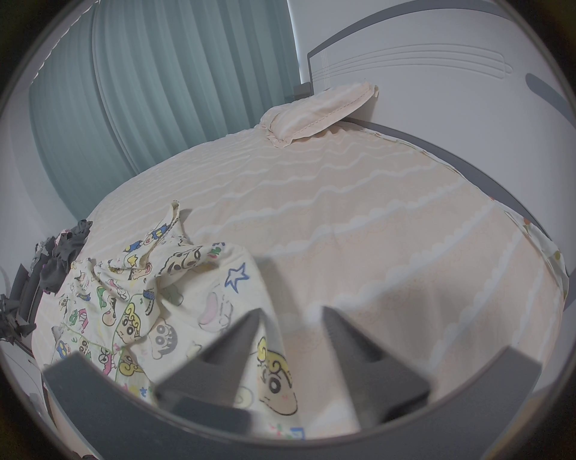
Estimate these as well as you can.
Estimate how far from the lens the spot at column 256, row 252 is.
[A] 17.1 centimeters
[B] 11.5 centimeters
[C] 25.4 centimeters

A

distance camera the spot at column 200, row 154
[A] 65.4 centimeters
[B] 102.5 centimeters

A

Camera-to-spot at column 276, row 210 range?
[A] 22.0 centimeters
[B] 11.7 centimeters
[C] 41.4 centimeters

A

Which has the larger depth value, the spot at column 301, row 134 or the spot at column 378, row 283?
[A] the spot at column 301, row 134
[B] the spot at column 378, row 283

A

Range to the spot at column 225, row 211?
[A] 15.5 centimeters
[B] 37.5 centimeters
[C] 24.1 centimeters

C

